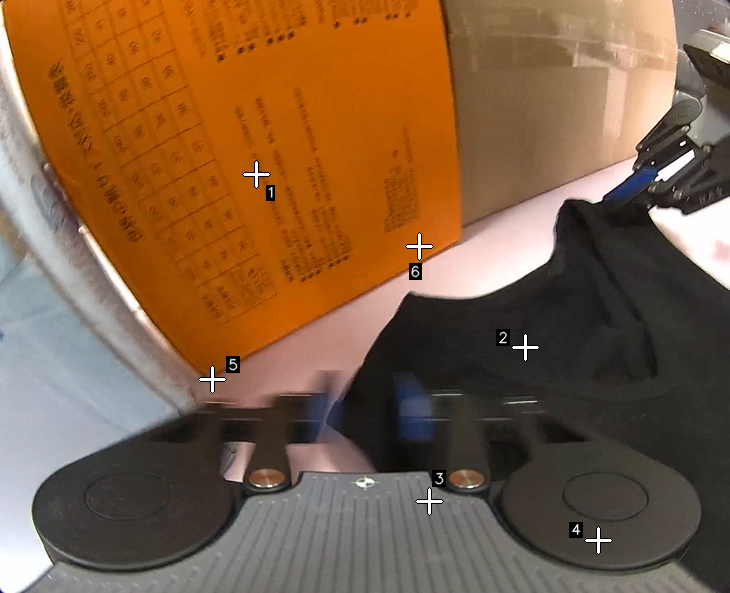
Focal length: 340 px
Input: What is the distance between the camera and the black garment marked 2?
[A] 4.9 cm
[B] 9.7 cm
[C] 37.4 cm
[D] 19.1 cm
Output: D
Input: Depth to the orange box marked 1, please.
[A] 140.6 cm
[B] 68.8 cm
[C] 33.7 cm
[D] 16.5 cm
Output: D
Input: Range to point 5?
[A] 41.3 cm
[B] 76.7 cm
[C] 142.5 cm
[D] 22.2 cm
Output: D
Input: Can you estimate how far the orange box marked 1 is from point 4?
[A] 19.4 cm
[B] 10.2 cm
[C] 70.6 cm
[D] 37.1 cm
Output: A
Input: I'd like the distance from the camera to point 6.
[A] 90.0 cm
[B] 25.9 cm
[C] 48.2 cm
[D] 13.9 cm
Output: B
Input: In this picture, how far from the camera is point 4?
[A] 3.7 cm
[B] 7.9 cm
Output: A
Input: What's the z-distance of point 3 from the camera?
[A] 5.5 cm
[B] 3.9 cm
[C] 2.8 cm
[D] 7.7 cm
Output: A
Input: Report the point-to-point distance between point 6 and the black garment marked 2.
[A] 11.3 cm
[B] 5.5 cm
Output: A
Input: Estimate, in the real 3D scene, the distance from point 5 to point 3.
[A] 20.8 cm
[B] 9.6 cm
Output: A
